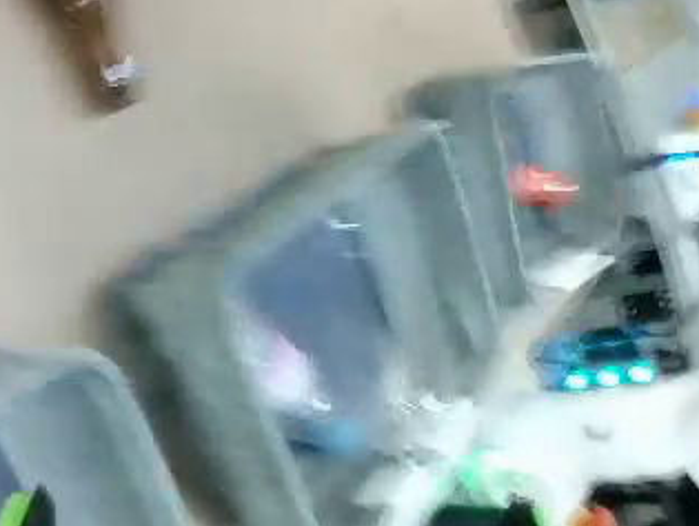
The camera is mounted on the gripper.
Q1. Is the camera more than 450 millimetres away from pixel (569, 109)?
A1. yes

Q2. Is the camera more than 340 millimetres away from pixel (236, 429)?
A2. yes

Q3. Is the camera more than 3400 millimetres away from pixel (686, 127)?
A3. no

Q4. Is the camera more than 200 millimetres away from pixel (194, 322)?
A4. yes

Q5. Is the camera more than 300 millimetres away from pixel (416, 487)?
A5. yes

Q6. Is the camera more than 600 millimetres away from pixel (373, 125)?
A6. yes

